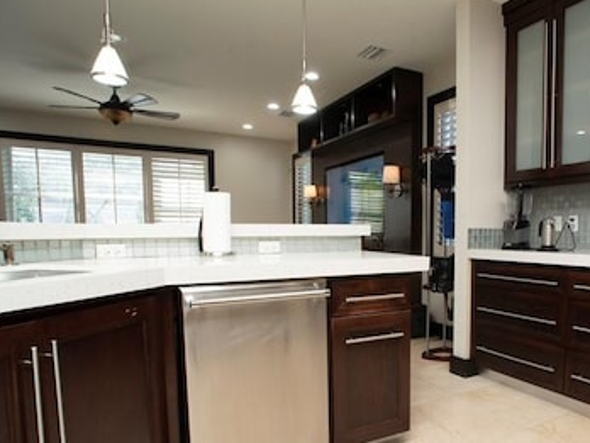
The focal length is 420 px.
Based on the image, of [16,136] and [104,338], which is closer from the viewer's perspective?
[104,338]

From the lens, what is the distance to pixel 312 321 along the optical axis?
1813 mm

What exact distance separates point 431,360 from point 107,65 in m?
2.95

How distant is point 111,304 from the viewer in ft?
4.75

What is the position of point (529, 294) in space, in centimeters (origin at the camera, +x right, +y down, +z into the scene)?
(148, 46, 240)

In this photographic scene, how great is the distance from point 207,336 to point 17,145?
266 inches

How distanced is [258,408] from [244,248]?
2.96 feet

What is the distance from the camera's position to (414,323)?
4.19 meters

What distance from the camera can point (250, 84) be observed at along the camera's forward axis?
18.0ft

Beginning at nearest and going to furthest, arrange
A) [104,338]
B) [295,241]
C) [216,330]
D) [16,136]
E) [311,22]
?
[104,338], [216,330], [295,241], [311,22], [16,136]

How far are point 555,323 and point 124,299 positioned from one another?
2.25 m

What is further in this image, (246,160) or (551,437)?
(246,160)

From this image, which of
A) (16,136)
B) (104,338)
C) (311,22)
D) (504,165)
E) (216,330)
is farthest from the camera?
(16,136)

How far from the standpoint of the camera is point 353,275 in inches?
73.5

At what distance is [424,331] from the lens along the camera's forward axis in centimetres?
420

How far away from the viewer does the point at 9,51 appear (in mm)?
5018

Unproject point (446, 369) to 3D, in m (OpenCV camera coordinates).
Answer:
(1.22, 1.19, 3.11)

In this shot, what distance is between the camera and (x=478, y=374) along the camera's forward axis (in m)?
2.87

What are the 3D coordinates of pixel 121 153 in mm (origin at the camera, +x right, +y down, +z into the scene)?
(-2635, -994, 7713)

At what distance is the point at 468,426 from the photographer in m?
2.08

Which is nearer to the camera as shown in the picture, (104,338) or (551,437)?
(104,338)

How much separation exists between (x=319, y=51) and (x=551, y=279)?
307 centimetres

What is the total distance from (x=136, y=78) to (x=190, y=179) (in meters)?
2.59
